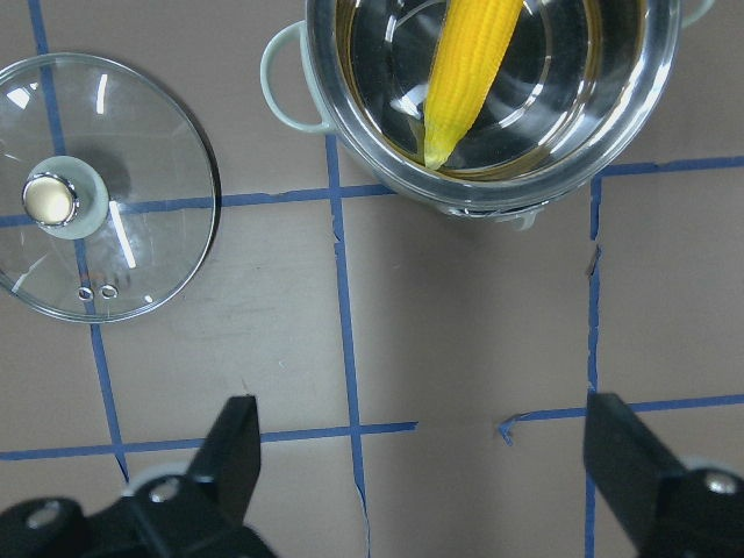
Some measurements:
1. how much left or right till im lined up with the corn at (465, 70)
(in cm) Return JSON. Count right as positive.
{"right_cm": 4.3}
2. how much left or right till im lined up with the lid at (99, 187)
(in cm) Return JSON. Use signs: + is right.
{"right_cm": -25.2}
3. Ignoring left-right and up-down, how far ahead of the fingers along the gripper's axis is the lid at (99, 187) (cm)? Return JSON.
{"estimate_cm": 30.2}
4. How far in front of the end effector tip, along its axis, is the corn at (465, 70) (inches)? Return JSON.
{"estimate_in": 10.5}
